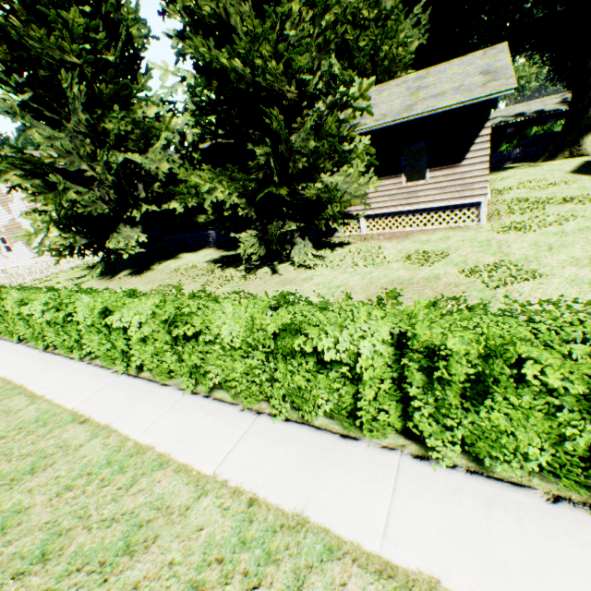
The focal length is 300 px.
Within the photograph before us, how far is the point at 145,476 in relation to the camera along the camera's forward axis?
4.14m

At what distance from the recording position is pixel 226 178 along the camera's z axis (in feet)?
32.9

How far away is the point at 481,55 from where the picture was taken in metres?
13.0

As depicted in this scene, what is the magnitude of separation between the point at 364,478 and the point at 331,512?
539 millimetres

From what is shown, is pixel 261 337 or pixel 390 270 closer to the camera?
pixel 261 337

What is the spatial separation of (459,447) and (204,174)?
9751 mm

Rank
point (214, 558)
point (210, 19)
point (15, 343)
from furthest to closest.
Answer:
1. point (15, 343)
2. point (210, 19)
3. point (214, 558)

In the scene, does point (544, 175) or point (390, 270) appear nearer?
point (390, 270)

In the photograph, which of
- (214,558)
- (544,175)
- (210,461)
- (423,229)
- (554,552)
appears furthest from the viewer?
(544,175)

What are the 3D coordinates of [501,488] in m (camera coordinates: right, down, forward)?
(2.17, 2.04, 3.11)

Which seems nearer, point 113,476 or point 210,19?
point 113,476

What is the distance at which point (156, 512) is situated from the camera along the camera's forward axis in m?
3.63

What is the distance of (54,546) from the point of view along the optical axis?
3.52 metres

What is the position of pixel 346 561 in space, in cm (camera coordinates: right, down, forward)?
(49, 253, 281)

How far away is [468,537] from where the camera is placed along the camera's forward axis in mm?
2793

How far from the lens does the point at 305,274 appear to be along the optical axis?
35.8 feet

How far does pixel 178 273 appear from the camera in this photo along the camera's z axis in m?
15.0

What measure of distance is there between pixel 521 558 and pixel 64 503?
5.35m

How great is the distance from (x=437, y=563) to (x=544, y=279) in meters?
7.01

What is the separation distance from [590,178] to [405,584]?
2142 cm

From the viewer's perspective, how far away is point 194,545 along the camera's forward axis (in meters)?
3.21

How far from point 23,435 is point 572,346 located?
8351 millimetres

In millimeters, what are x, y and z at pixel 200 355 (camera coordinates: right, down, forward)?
(-1617, 1017, 5047)
